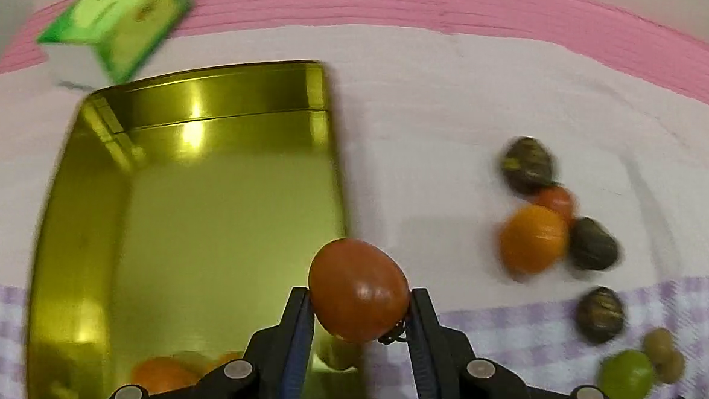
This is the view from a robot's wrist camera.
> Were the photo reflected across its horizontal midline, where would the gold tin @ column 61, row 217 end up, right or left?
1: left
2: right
1
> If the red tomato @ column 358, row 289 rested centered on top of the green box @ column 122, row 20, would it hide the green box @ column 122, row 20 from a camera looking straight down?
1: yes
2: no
2
